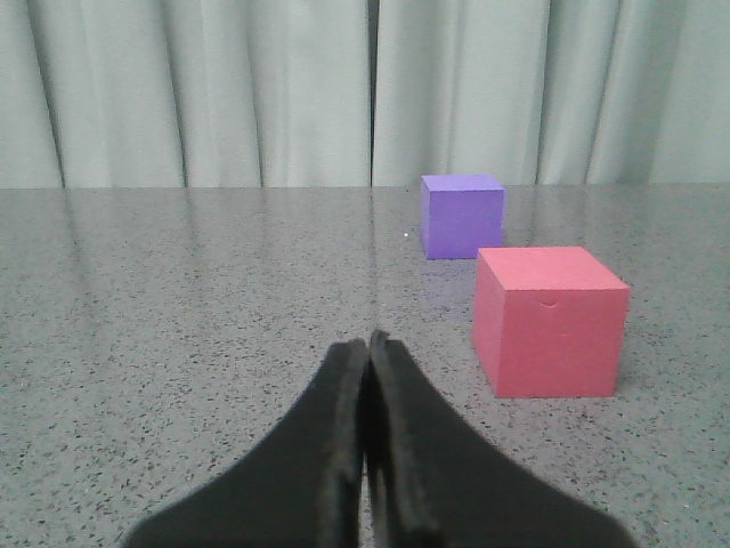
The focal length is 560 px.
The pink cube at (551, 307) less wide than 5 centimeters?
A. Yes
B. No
B.
